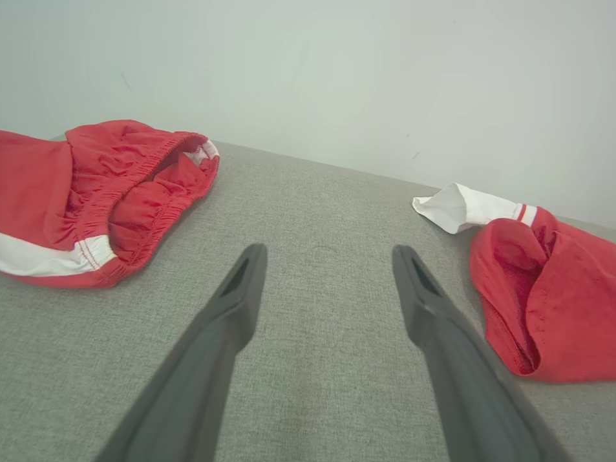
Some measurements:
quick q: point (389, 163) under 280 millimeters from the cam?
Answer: no
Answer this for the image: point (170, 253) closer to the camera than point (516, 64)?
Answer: yes
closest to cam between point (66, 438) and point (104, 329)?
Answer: point (66, 438)
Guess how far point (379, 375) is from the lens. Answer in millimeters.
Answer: 198 millimeters
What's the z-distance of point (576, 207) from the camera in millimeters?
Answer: 720 millimeters
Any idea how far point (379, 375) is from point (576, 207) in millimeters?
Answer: 813 millimeters
